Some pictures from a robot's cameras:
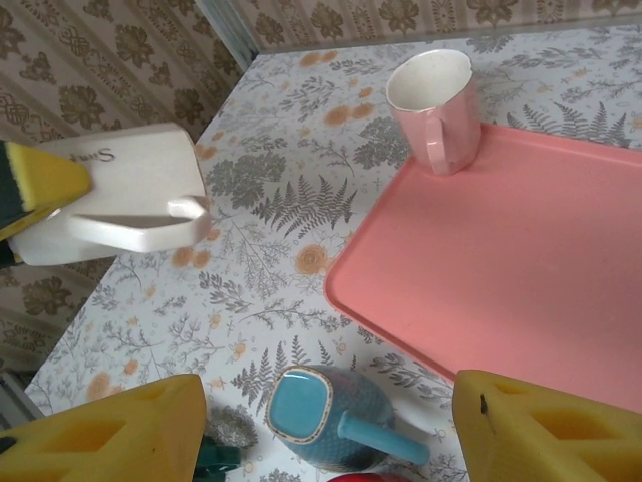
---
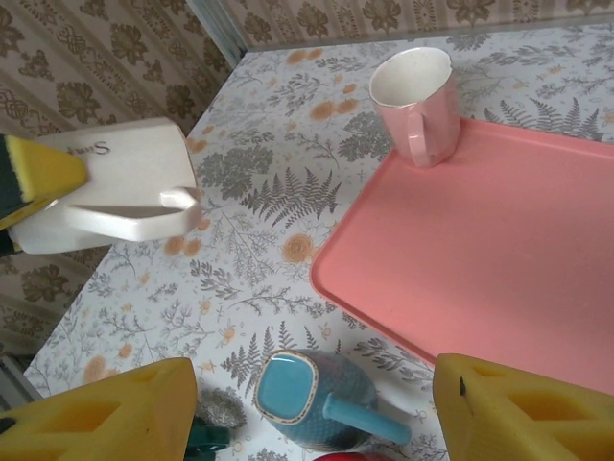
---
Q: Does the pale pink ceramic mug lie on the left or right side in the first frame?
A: right
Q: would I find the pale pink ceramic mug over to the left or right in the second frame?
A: right
